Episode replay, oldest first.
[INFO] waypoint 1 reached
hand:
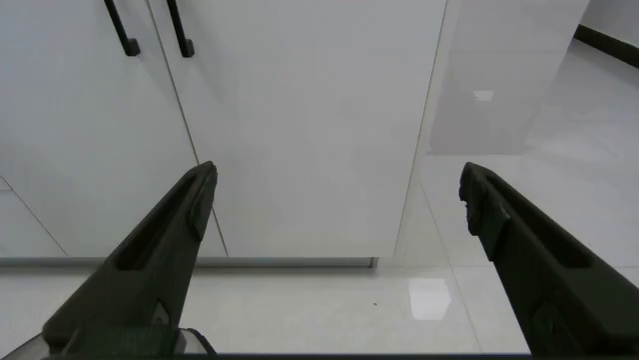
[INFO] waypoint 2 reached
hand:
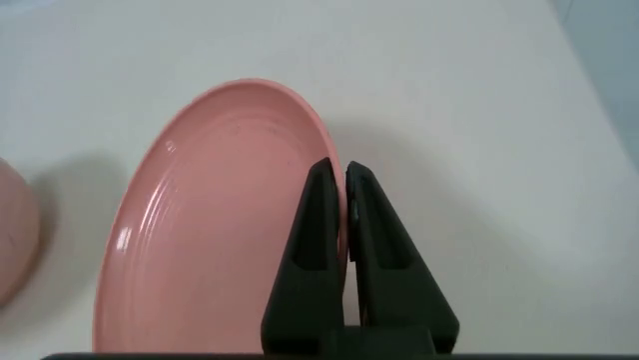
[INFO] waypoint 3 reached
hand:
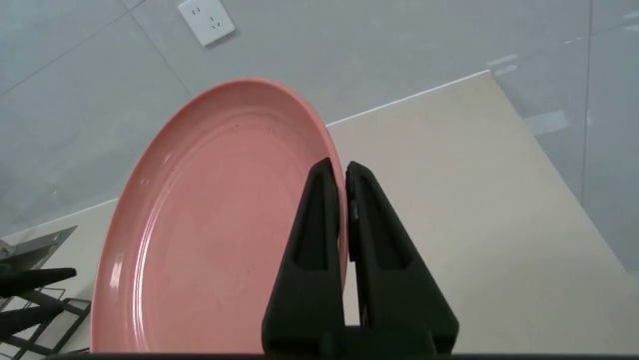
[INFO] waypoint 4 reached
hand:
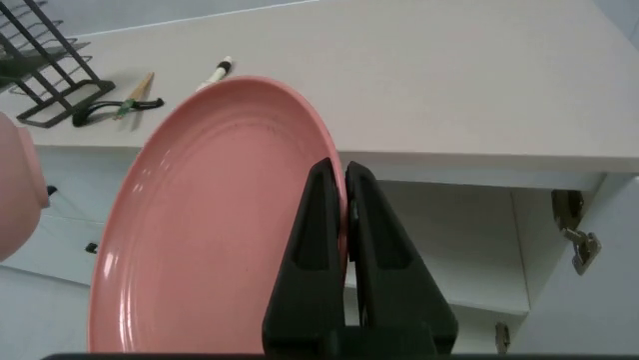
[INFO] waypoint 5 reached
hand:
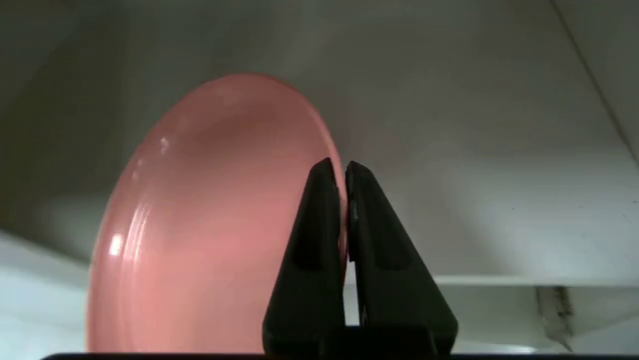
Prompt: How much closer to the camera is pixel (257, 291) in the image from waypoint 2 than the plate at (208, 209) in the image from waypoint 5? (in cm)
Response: 3

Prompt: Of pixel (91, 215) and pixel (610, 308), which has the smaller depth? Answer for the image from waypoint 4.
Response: pixel (610, 308)

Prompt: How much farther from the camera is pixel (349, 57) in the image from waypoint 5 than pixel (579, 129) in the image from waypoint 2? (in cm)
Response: 11

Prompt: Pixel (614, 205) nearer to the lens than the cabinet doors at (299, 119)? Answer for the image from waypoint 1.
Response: No.

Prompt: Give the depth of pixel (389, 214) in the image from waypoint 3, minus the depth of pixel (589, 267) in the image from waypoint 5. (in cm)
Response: -7

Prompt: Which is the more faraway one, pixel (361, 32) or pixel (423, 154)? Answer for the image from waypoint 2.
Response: pixel (361, 32)

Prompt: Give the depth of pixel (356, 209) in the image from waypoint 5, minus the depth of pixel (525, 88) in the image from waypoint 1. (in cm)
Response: -98

